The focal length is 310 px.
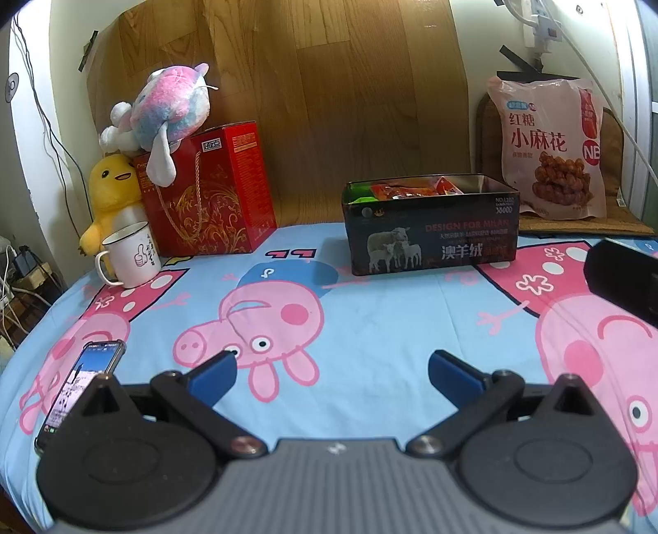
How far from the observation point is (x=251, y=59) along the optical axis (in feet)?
1.31

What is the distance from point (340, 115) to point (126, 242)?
1.264 ft

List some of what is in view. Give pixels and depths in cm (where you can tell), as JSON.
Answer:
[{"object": "white mug", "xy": [131, 255], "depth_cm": 38.6}, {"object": "phone", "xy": [78, 386]}, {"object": "plush toy", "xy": [172, 110], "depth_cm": 33.7}, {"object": "red gift box", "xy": [214, 189], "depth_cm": 40.5}, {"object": "yellow duck plush", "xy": [110, 192], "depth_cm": 39.0}, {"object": "big pink snack bag", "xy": [551, 148], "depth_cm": 34.9}]

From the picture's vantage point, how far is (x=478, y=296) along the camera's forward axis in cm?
27.6

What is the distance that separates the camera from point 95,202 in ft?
1.29

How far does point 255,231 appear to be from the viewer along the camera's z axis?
0.45m

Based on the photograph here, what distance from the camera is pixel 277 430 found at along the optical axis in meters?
0.19

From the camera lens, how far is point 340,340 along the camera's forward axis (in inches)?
10.15

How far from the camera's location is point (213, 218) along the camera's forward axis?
16.97 inches

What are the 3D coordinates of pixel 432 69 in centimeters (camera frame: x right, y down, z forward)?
(14.9, -33.2, 37.4)

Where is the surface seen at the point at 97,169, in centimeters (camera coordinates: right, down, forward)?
(-42.1, -19.9, 38.7)

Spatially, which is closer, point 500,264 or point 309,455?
point 309,455

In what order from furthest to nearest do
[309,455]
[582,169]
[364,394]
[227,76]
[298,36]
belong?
[227,76] > [298,36] > [582,169] > [364,394] > [309,455]

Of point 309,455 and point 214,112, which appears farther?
point 214,112

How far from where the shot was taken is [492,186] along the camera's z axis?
0.35m

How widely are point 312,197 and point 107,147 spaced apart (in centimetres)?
38.9

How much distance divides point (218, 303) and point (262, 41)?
0.42 metres

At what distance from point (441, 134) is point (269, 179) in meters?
0.31
